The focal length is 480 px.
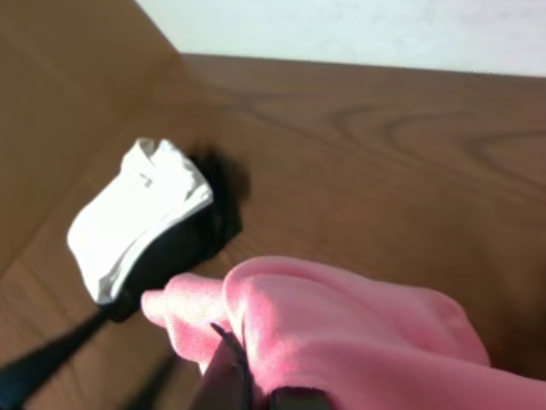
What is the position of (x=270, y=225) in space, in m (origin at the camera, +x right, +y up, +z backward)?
(-0.004, -0.027, -0.629)

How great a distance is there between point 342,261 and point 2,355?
605 mm

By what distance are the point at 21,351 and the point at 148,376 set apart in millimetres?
301

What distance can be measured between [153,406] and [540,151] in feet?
1.678

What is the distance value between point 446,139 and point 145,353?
0.456 meters

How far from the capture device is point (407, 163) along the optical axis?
56.8cm

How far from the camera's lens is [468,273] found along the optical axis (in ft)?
1.519

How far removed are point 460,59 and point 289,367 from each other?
1.944ft

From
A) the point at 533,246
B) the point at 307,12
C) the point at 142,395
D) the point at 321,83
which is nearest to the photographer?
the point at 533,246

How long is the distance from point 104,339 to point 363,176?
0.423m

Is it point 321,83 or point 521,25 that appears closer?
point 521,25

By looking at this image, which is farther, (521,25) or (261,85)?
(261,85)

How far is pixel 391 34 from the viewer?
0.616 meters

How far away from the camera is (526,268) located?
0.438 meters

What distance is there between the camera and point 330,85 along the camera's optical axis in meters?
0.717

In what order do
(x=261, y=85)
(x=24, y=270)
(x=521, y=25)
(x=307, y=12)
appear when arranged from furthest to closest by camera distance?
(x=24, y=270) > (x=261, y=85) > (x=307, y=12) > (x=521, y=25)

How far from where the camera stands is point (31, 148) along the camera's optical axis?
35.51 inches

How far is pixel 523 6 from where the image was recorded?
47.5 cm

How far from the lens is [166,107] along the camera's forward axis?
0.939 meters

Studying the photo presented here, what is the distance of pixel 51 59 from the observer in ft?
2.889

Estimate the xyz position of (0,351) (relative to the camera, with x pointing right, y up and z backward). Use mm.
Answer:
(-456, -245, -790)

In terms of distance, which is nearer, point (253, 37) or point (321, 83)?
point (321, 83)

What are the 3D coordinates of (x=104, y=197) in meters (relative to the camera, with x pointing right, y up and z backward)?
(-0.258, 0.012, -0.724)
